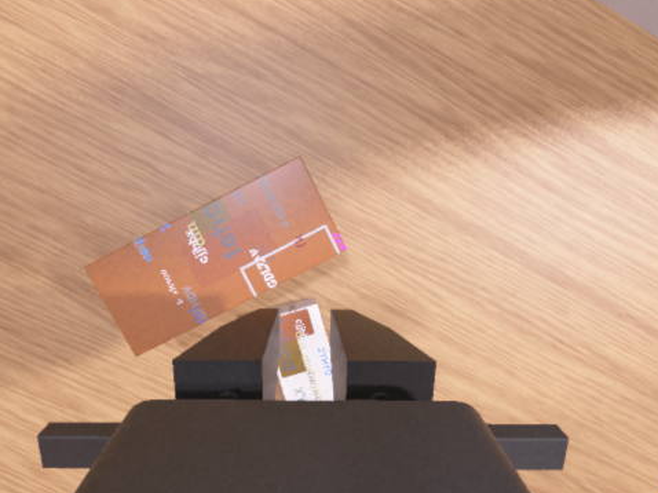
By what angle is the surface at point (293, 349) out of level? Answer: 0 degrees
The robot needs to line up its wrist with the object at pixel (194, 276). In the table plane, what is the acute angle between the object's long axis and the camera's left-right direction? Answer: 27 degrees
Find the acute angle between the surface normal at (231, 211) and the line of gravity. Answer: 0 degrees
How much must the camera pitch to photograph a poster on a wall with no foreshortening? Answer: 84 degrees
